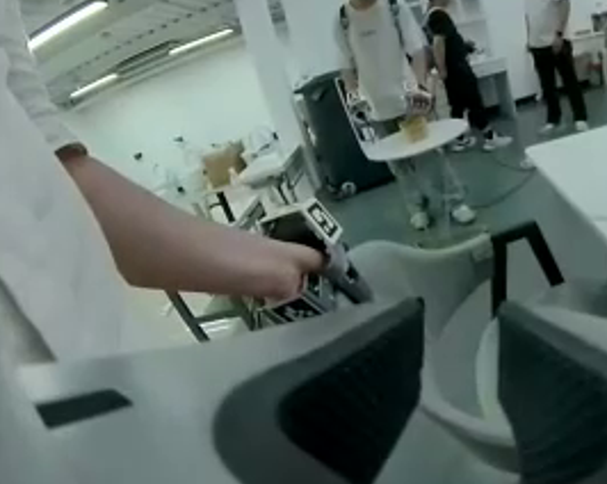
Operator: Which is farther from the spot the photo was taken from, point <416, 270> or point <551, 138>?
1: point <551, 138>
2: point <416, 270>
Robot: 1
Operator: Which is closest to the camera between point <592, 167> and point <464, 14>?
1: point <592, 167>
2: point <464, 14>
Robot: 1
Operator: how far away is point <158, 222> from the camera in this shot
1: 374 mm
2: 638 mm
Robot: 1
